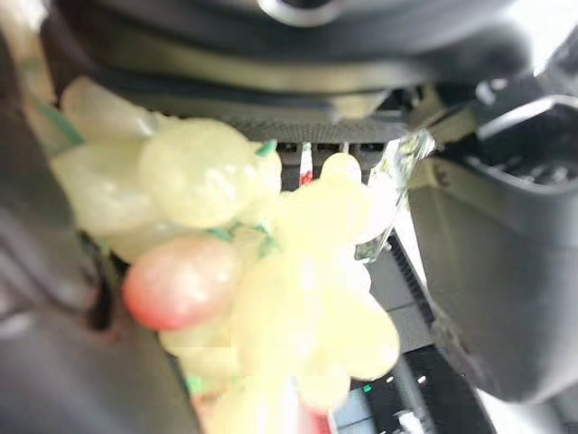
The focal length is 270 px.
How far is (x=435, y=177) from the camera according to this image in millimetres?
69

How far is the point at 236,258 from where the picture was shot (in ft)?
0.27

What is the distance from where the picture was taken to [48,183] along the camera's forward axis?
0.06m

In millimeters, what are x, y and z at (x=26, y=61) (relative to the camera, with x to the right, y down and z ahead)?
(-67, -39, 64)

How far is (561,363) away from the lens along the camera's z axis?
70 millimetres

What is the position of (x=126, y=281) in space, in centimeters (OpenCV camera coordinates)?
(-4.8, 1.5, 7.4)

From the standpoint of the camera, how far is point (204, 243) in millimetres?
80

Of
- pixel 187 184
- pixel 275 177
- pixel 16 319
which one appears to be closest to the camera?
pixel 16 319

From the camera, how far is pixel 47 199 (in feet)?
0.20

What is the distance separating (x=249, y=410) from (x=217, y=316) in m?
0.03

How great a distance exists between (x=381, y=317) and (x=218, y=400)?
0.193 feet

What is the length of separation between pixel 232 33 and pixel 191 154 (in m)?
0.03

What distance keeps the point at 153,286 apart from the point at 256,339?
0.104 ft

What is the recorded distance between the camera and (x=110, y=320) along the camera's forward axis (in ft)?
0.22

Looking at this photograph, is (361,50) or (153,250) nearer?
(361,50)

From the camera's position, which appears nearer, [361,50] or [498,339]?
[361,50]

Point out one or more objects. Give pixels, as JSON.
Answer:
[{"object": "grapes", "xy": [270, 307]}]

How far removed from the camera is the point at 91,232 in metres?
0.07
